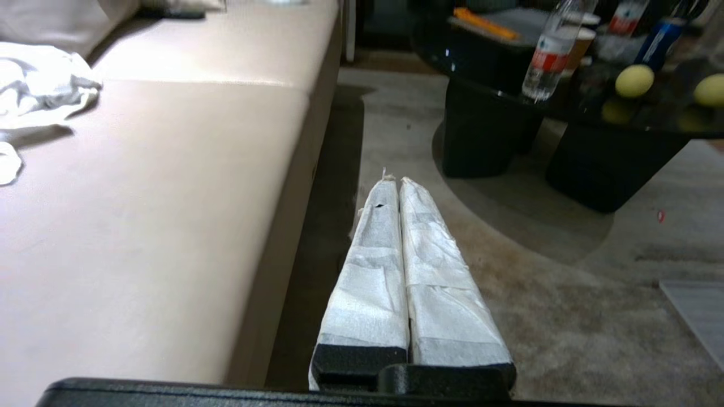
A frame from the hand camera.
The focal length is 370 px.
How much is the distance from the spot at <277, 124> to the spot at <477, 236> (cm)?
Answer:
Close to 69.5 cm.
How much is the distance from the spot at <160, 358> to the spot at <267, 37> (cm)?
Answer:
Close to 90.0 cm.
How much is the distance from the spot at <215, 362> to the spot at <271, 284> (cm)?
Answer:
Close to 19.7 cm.
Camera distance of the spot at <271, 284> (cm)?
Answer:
Its depth is about 52.5 cm.
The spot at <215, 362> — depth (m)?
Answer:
Looks like 0.331 m.
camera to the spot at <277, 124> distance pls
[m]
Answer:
About 0.643 m.
